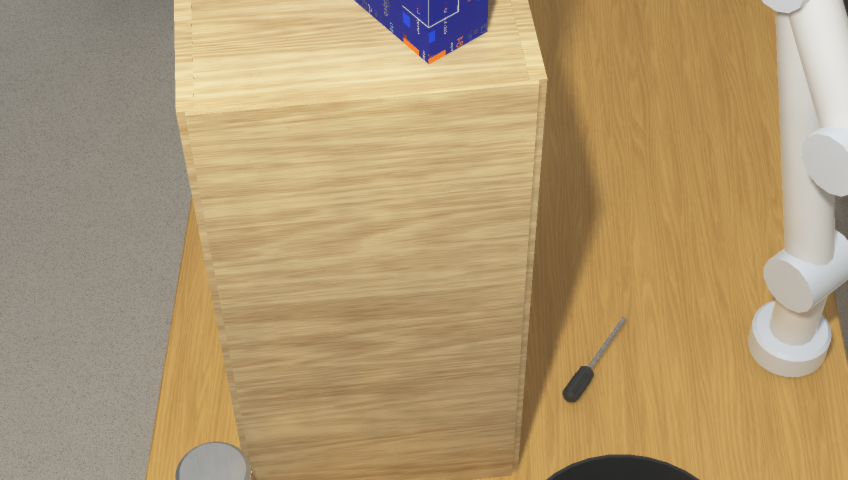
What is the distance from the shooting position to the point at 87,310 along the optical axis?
2365 millimetres

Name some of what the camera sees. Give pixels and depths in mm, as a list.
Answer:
- screwdriver (587, 371): 1486 mm

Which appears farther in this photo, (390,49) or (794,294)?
(794,294)

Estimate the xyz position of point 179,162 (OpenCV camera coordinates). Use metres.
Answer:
(-0.423, -0.134, 2.569)

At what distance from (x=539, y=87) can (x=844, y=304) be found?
4.793ft

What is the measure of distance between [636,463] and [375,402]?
237 mm

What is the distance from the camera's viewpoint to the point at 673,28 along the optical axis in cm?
183.4

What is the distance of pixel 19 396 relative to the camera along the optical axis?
2.260m

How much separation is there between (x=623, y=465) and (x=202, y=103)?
53.2 centimetres

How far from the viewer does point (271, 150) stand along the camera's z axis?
3.440ft

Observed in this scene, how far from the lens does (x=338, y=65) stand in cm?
104.3

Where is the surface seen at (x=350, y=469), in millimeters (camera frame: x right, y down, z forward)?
(-69, 214, 1386)

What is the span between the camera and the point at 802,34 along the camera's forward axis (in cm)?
122.6

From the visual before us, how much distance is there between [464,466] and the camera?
1.406m

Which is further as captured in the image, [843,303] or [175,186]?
[175,186]

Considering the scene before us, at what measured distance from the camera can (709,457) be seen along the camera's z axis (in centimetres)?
144.0

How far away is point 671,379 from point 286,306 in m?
0.484

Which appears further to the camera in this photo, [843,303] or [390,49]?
[843,303]
